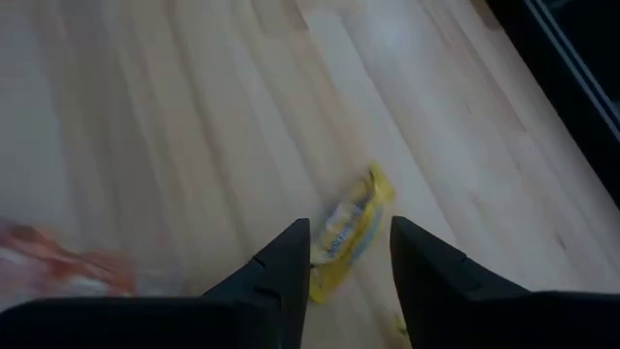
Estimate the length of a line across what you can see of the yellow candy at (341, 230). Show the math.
Physical span ≈ 2.1 cm
Opposite edges: (326, 219), (366, 248)
Apparent span = √((366 − 326)² + (248 − 219)²) = 49 px
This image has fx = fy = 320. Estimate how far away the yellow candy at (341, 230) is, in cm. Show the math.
Depth = focal length × physical span / apparent span = 320 × 2.1 / 49 = 13.7 cm
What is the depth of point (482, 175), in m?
0.170
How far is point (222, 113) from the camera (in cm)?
13.4
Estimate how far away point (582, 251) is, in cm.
17.5
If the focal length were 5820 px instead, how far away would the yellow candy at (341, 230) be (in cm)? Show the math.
Depth = focal length × physical span / apparent span = 5820 × 2.1 / 49 = 249.4 cm
